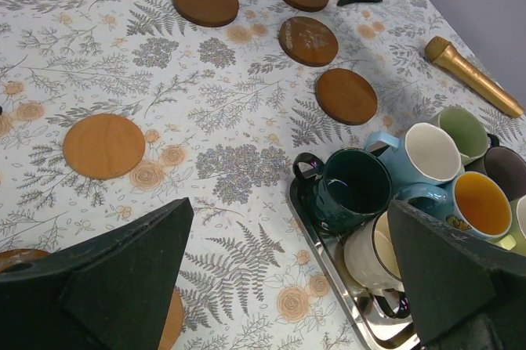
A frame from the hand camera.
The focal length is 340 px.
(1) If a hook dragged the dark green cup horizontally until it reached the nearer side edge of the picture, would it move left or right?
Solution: right
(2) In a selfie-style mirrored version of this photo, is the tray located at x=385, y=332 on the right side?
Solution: no
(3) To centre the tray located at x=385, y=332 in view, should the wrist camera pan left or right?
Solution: right
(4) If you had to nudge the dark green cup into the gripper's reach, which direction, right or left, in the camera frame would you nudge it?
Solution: left
